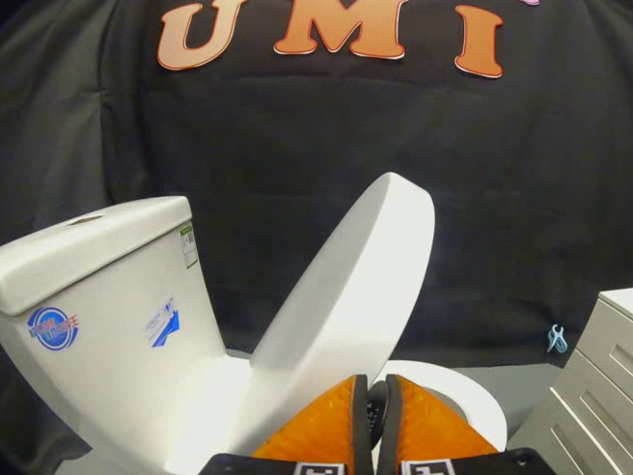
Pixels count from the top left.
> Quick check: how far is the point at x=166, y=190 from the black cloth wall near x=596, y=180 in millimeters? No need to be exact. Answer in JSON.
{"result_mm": 1602}
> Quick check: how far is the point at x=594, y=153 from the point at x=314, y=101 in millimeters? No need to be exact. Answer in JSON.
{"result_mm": 1038}
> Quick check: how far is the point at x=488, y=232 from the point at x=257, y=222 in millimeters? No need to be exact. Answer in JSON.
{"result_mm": 778}
